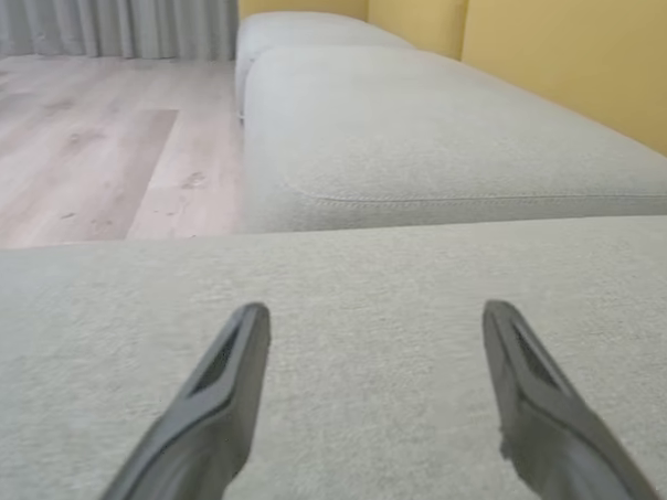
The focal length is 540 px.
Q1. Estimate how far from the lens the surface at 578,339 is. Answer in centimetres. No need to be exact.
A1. 25

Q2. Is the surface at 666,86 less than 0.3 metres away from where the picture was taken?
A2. Nope

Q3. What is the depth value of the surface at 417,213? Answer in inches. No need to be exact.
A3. 22

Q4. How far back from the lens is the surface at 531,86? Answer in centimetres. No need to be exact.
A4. 116

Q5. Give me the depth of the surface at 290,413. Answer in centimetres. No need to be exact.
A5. 20

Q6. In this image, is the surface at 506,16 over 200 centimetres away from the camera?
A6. Nope

